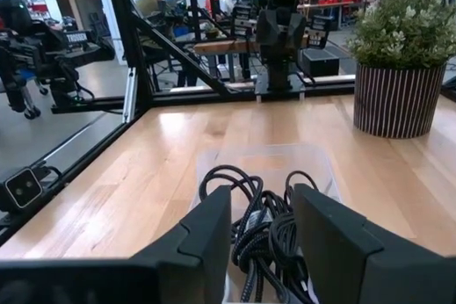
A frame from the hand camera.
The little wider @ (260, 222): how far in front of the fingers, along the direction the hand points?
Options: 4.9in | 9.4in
4.9in
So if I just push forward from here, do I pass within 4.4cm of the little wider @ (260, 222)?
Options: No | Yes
No
